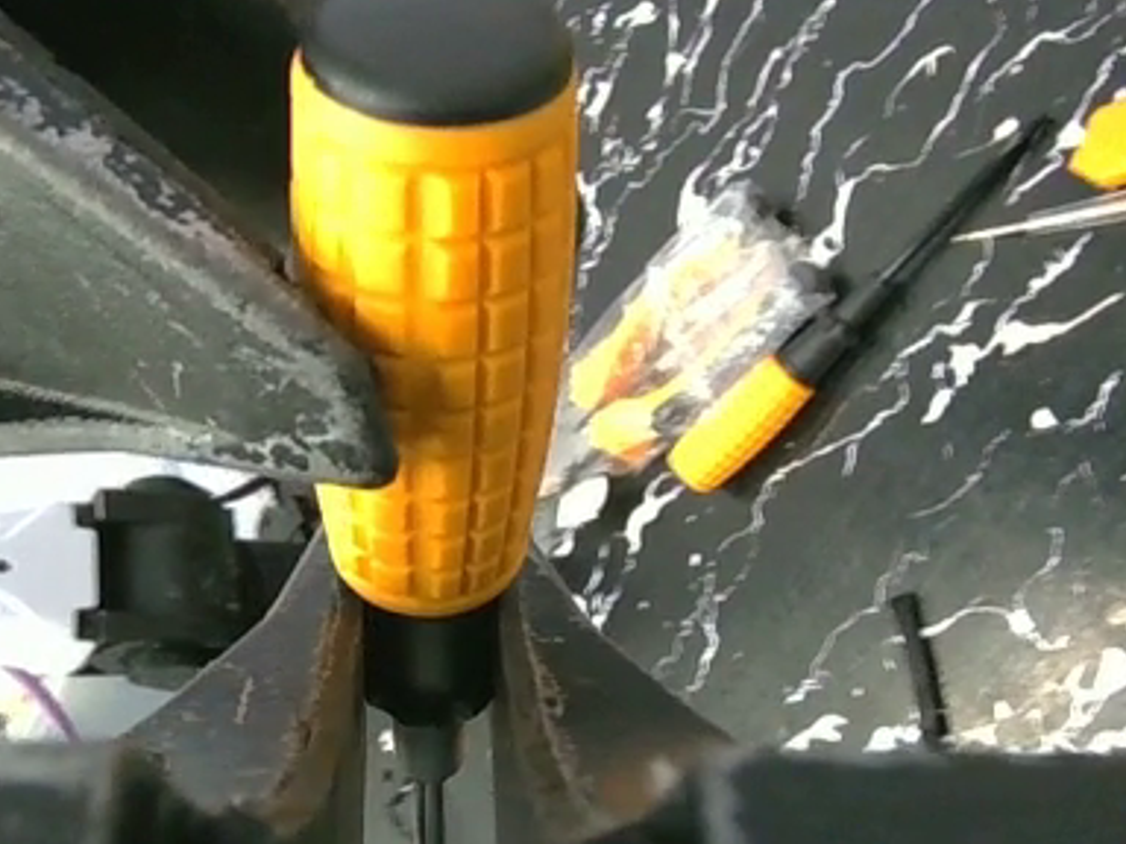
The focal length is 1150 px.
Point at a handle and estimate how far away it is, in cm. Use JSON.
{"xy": [429, 80], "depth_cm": 7.6}
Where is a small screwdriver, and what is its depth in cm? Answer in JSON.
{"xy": [755, 408], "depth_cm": 38.3}
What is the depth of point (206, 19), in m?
0.104
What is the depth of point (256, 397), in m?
0.086
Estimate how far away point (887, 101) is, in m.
0.381
